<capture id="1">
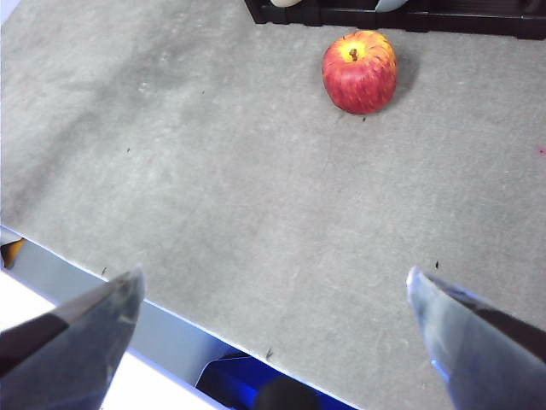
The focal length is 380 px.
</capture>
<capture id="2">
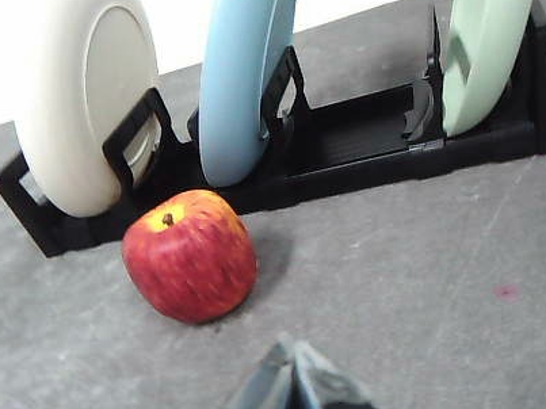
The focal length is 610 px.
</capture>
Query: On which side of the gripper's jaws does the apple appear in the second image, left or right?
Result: left
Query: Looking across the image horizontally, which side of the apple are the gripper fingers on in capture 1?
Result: left
